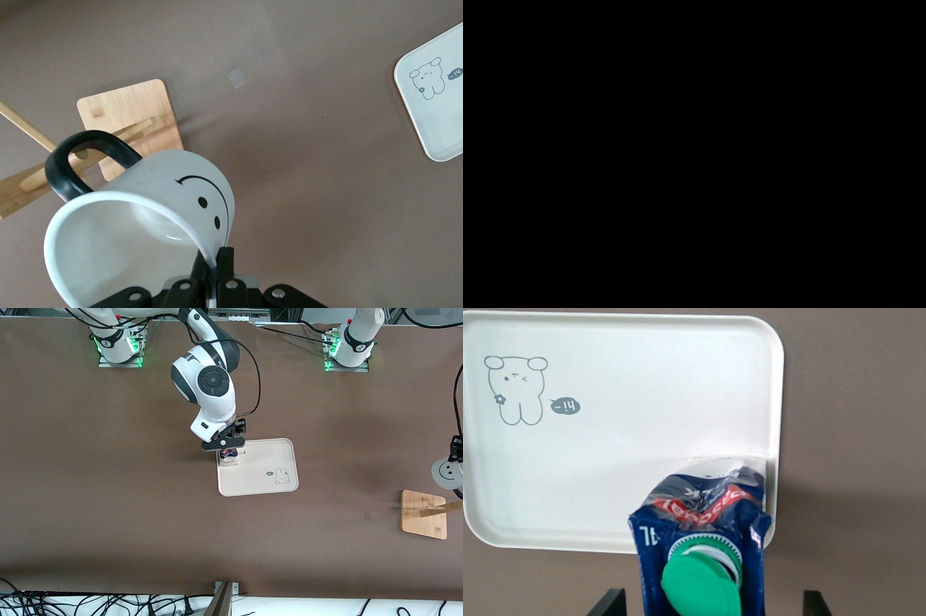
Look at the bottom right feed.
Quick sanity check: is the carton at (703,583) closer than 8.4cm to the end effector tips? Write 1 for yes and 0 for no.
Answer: 1
